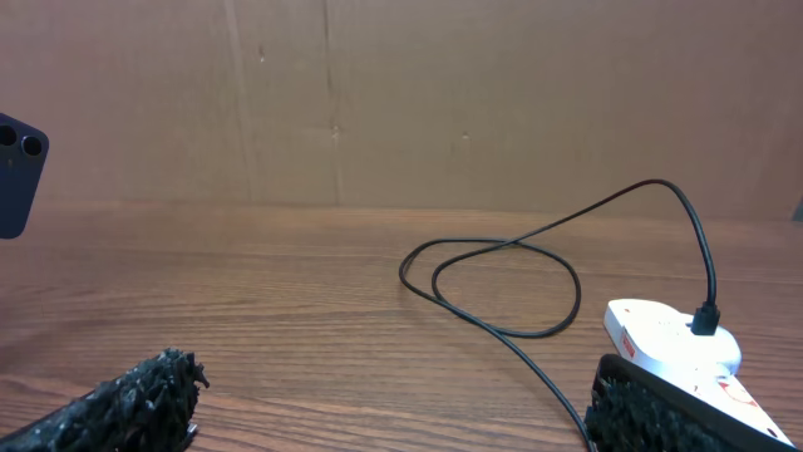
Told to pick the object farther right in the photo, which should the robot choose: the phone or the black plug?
the black plug

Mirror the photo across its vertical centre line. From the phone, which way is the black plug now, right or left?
left

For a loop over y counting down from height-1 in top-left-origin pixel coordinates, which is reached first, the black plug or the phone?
the black plug

